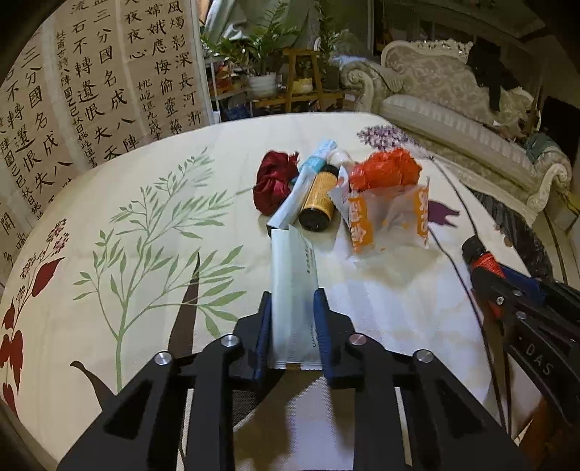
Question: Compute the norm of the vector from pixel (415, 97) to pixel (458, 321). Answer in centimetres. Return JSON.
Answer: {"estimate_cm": 182.7}

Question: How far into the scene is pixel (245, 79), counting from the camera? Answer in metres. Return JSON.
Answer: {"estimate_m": 1.061}

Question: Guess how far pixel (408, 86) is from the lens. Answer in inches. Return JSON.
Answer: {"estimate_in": 55.4}

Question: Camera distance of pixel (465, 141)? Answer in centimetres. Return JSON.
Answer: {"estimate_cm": 98.3}

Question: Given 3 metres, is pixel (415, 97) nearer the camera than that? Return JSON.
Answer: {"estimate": true}

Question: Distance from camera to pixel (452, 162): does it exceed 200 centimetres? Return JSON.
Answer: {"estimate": false}

